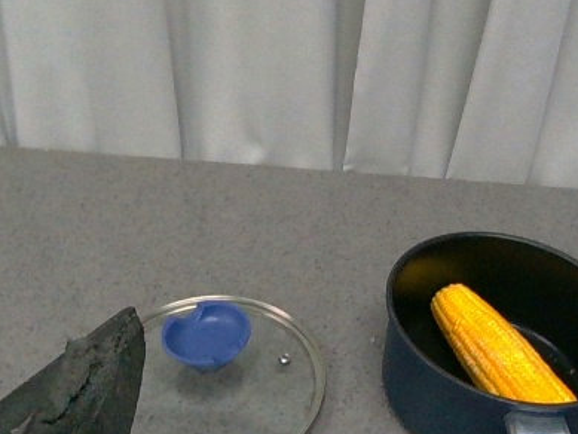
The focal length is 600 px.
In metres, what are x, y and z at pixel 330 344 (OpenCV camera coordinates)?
(0.034, 0.103, 0.479)

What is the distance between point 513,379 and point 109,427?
1.115 feet

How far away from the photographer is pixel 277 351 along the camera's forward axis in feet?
1.540

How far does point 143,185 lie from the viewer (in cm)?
68.6

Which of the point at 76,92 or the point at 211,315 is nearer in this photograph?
the point at 211,315

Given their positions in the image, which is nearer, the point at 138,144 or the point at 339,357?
the point at 339,357

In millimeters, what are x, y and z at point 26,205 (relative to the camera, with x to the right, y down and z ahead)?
(-276, -12, 645)

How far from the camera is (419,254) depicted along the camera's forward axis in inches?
17.52

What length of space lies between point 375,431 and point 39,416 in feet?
1.205

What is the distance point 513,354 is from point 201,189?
0.403 metres

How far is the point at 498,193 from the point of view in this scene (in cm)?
68.8

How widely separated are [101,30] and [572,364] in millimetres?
572

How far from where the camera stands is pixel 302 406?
0.424 metres

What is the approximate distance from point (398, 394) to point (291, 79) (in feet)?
1.267

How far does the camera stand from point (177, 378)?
445 mm

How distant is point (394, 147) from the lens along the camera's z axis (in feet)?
2.290

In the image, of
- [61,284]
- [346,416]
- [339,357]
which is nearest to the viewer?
[346,416]

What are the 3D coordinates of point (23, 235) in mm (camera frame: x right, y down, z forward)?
(-261, 18, 602)

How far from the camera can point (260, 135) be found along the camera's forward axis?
2.340ft

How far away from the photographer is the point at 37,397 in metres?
0.077

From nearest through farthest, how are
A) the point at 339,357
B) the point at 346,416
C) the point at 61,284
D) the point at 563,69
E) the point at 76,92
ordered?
1. the point at 346,416
2. the point at 339,357
3. the point at 61,284
4. the point at 563,69
5. the point at 76,92

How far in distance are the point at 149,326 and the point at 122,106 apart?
32.0 centimetres
